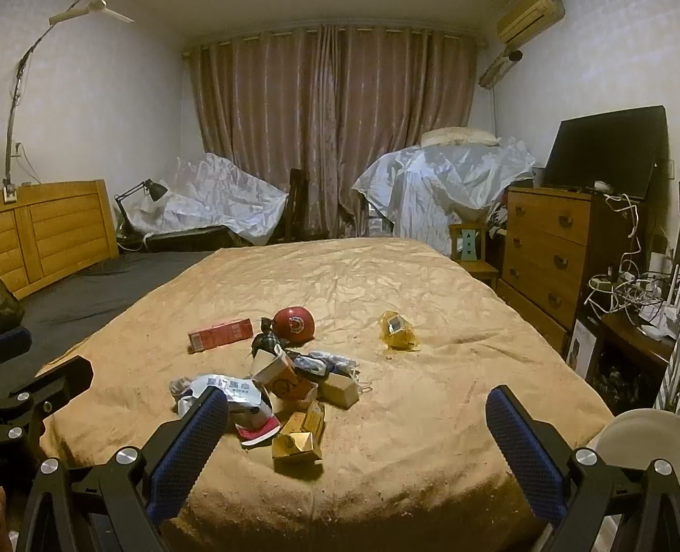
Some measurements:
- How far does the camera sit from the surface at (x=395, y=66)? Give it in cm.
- I'd say 234.6 cm.
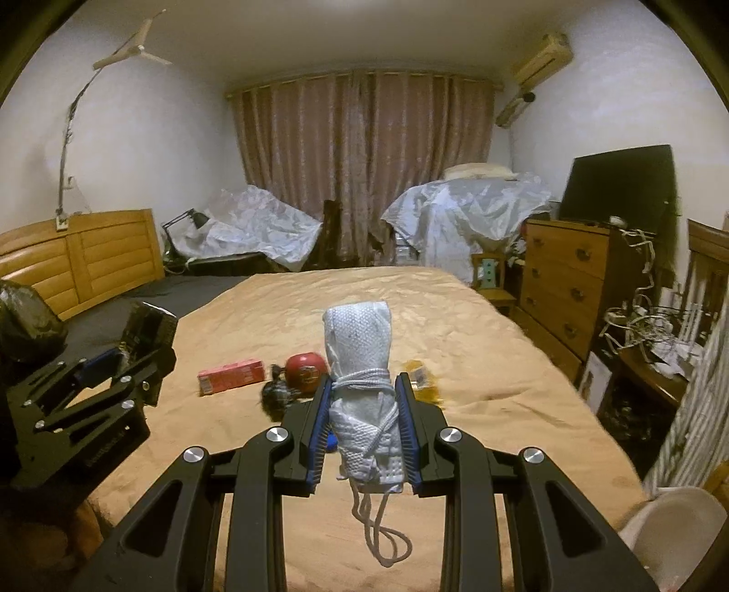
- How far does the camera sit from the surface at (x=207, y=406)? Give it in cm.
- I'd say 39.3 cm.
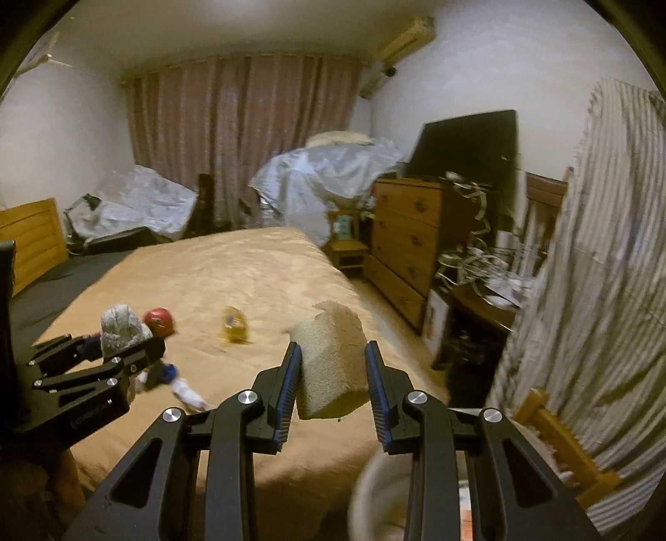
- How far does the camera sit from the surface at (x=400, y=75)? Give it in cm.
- I'd say 176.1 cm.
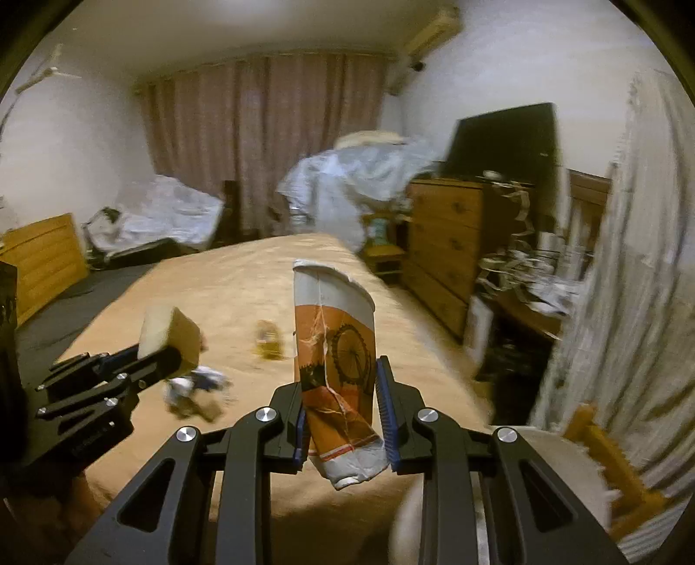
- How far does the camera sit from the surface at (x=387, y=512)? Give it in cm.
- I'd say 21.6 cm.
